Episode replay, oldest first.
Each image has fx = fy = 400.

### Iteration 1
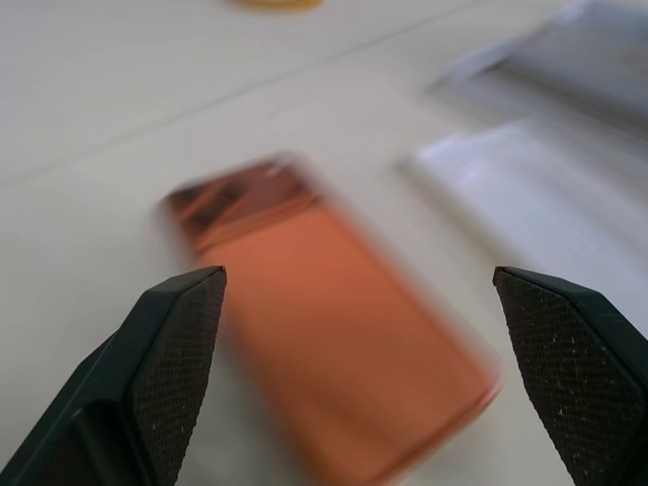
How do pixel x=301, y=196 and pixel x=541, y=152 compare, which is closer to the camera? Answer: Pixel x=301, y=196
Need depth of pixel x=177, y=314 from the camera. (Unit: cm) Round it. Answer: ~7 centimetres

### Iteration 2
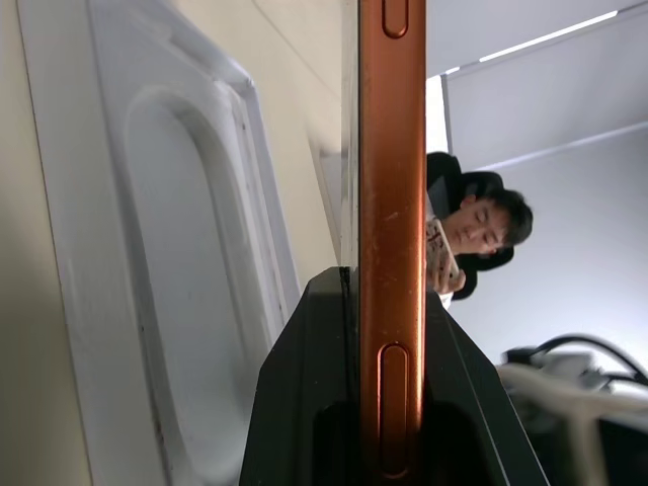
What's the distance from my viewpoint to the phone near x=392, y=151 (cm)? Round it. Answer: ~6 centimetres

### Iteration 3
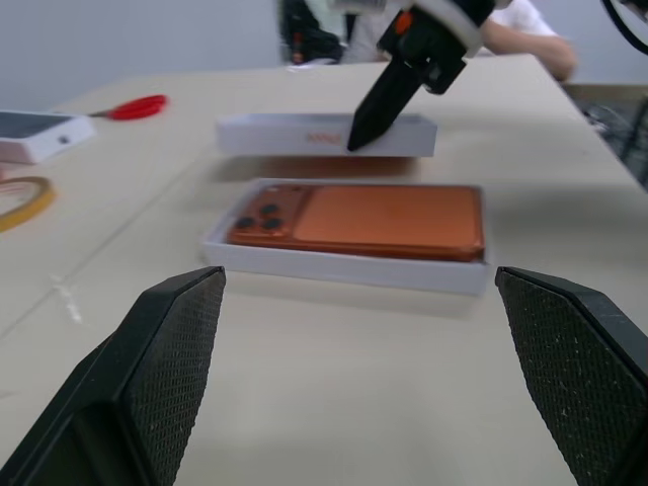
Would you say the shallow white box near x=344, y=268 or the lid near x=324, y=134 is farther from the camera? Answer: The lid
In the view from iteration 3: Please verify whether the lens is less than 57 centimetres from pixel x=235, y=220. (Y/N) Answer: Y
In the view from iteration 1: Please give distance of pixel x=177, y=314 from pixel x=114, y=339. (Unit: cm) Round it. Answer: ~1 centimetre
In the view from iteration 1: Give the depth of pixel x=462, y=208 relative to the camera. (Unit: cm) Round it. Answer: ~19 centimetres
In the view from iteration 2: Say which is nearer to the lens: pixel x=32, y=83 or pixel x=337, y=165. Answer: Pixel x=32, y=83
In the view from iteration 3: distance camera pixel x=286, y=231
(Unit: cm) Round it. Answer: ~24 centimetres
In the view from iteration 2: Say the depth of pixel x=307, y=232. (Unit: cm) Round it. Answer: ~26 centimetres
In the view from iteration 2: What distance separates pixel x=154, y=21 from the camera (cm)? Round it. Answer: ~14 centimetres
